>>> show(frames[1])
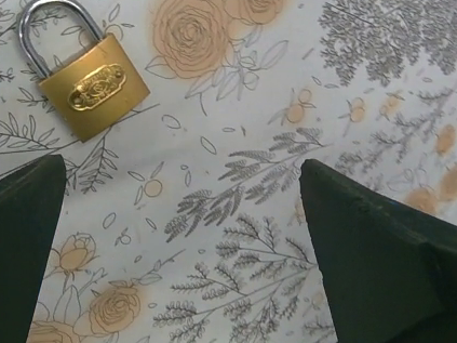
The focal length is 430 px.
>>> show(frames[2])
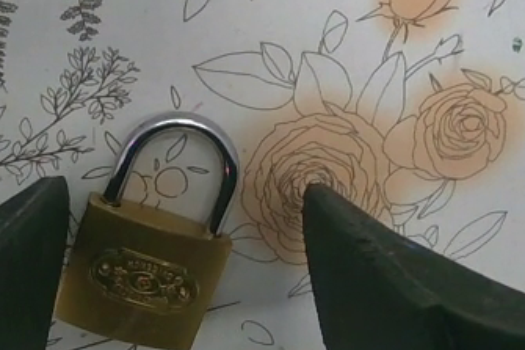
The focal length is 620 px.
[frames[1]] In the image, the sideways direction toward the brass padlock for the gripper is left.
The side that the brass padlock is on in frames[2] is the left.
